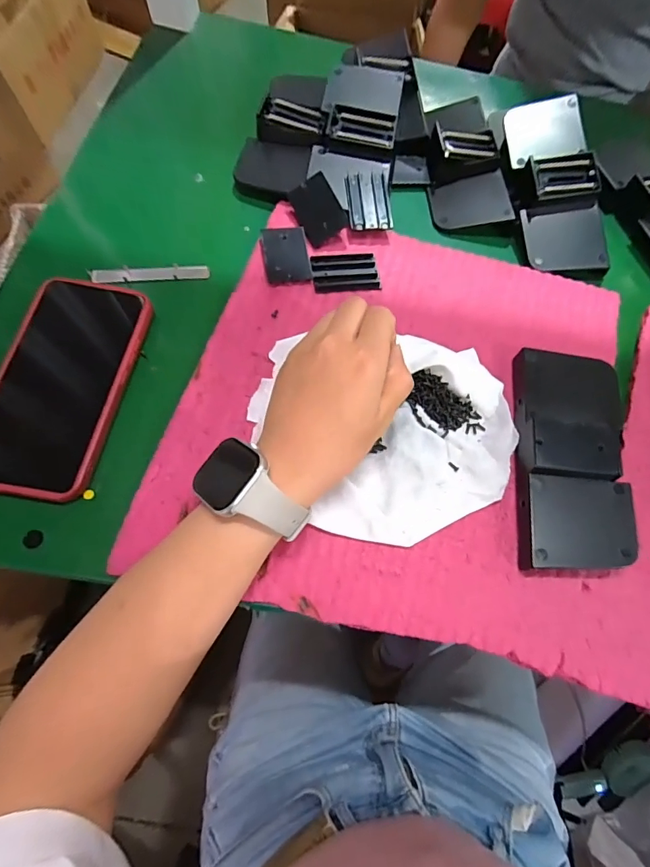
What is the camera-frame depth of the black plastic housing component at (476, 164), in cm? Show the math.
Edge pixels: (445, 106), (476, 228)
True span across the view ≈ 12.0 cm
Span in the image = √((476 - 445)² + (228 - 106)²) = 126 px
Focal length ≈ 450 px
Depth = focal length × true span / span in the image = 450 × 12.0 / 126 = 42.9 cm
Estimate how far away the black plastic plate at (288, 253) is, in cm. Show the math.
Edge pixels: (286, 227), (286, 285)
True span across the view ≈ 4.7 cm
Span in the image = 285 - 227 = 58 px
Depth = focal length × true span / span in the image = 450 × 4.7 / 58 = 36.5 cm
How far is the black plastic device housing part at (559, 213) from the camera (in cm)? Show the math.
Edge pixels: (563, 155), (564, 275)
True span across the view ≈ 10.7 cm
Span in the image = √((564 - 563)² + (275 - 155)²) = 120 px
Depth = focal length × true span / span in the image = 450 × 10.7 / 120 = 40.1 cm
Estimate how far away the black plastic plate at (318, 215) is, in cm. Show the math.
Edge pixels: (303, 182), (337, 236)
True span across the view ≈ 5.4 cm
Span in the image = √((337 - 303)² + (236 - 182)²) = 64 px
Depth = focal length × true span / span in the image = 450 × 5.4 / 64 = 38.0 cm
